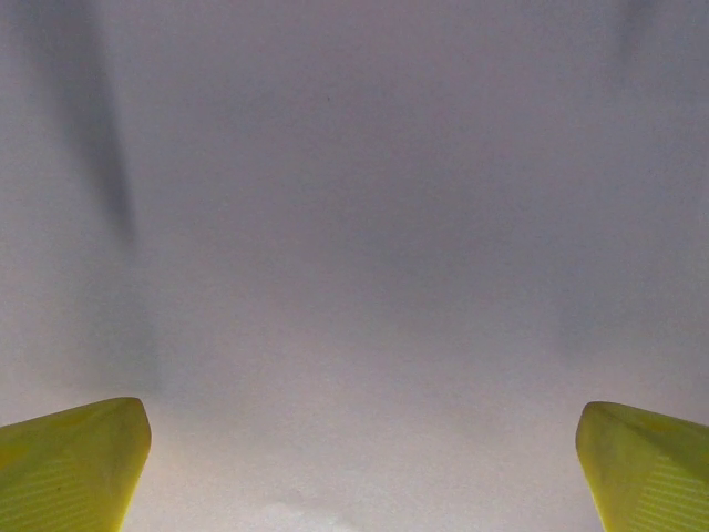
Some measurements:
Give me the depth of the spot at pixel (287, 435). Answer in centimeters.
10.8 centimeters
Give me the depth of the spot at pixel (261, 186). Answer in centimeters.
9.1 centimeters
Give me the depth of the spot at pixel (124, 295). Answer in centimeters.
9.6 centimeters
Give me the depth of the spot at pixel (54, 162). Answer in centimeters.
8.7 centimeters
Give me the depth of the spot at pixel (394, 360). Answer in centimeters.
10.4 centimeters
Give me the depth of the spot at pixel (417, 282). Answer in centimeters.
9.9 centimeters
